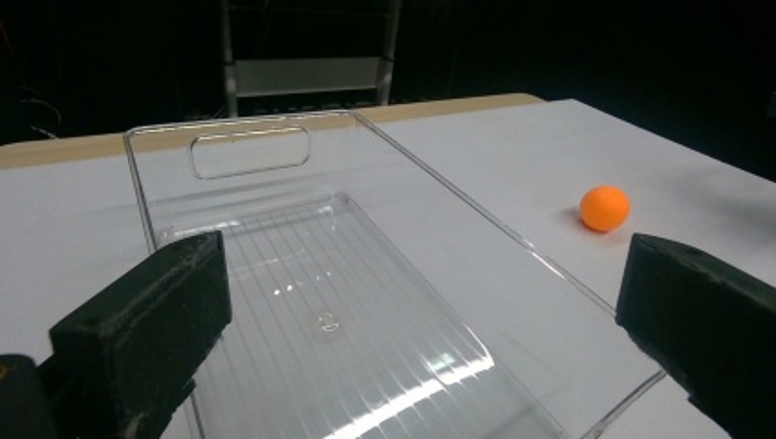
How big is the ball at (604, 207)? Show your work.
Real size ≈ 4.3 cm
Opposite edges: (593, 231), (615, 186)
Size in the image = √((615 − 593)² + (231 − 186)²) = 50 px
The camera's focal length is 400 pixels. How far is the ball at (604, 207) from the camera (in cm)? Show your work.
Depth = focal length × real size / size in the image = 400 × 4.3 / 50 = 34.4 cm
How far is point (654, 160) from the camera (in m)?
0.52
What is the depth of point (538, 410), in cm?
20.7
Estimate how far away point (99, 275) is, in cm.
23.9
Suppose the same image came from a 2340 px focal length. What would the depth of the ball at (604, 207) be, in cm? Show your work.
Depth = focal length × real size / size in the image = 2340 × 4.3 / 50 = 201.2 cm
